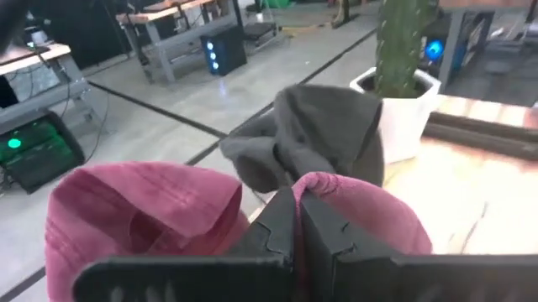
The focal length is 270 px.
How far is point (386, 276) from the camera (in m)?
0.04
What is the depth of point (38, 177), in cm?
215.1
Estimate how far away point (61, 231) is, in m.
0.22
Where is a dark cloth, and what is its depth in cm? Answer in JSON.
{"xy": [316, 135], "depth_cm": 38.7}
